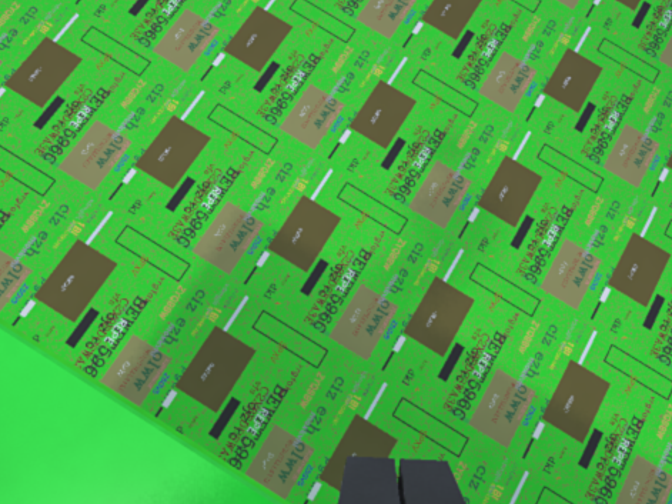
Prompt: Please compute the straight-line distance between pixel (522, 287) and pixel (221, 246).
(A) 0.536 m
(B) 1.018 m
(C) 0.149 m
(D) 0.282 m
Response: (A)

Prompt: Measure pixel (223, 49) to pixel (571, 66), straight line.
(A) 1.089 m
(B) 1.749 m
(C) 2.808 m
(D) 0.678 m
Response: (D)

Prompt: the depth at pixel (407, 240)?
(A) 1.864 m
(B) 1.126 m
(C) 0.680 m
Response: (B)

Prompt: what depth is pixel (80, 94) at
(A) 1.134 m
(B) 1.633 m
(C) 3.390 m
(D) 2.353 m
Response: (A)

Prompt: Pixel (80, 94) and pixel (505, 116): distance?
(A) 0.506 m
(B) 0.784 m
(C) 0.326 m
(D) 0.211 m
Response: (B)

